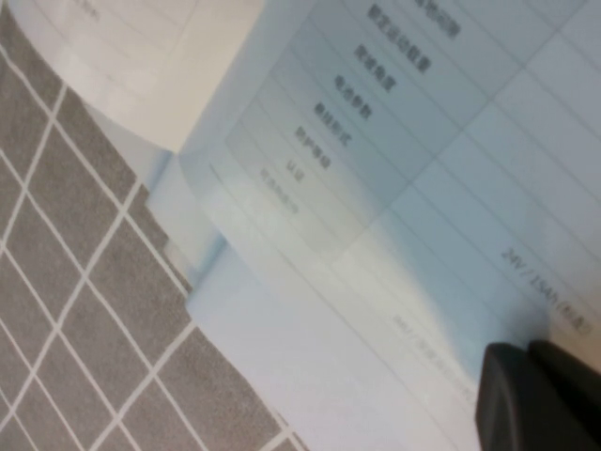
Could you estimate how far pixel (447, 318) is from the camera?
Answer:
119 millimeters
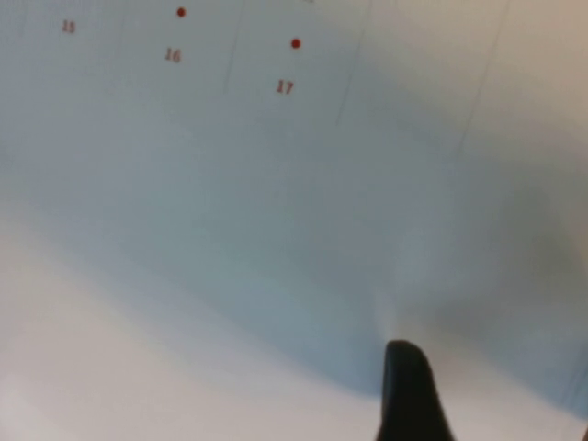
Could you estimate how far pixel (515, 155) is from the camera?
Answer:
155 millimeters
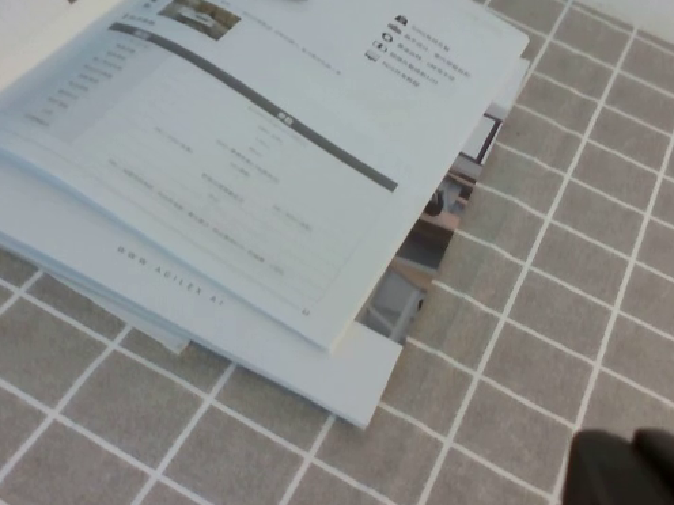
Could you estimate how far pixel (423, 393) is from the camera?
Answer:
371 millimeters
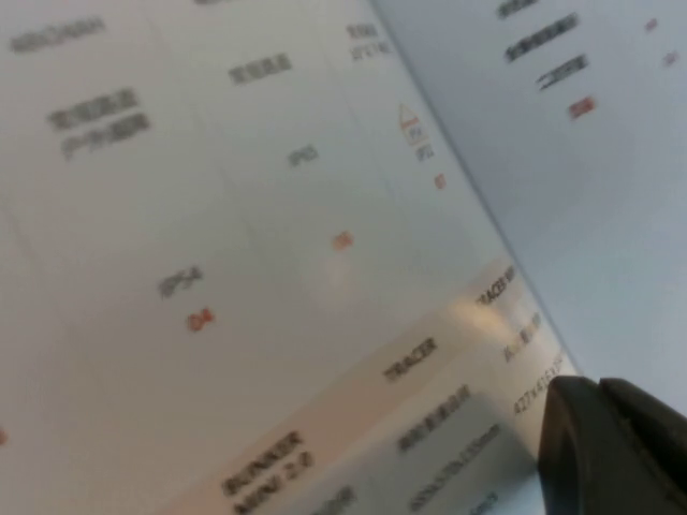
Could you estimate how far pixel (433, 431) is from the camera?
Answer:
117 millimeters
